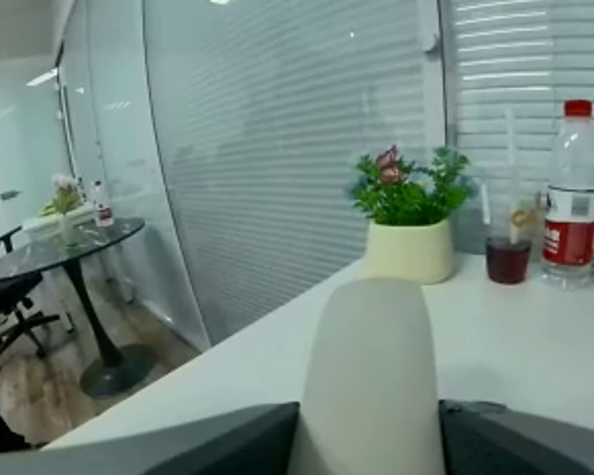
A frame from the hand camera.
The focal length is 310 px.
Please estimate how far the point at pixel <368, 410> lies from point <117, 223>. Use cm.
174.2 cm
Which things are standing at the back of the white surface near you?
Potted plant, cup of dark red liquid, plastic bottle
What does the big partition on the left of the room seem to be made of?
It seems to be made of glass.
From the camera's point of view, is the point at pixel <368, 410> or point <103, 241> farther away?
Point <103, 241>
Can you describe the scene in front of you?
I see a white tabletop in what looks like an office, with a few items near the back and a long cream object between my dark gripper fingers. Behind it is a partition with horizontal blinds. To the left, a round dark table stands on a wood-look floor near a black wheeled chair.
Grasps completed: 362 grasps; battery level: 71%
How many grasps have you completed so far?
I have completed 362 grasps.
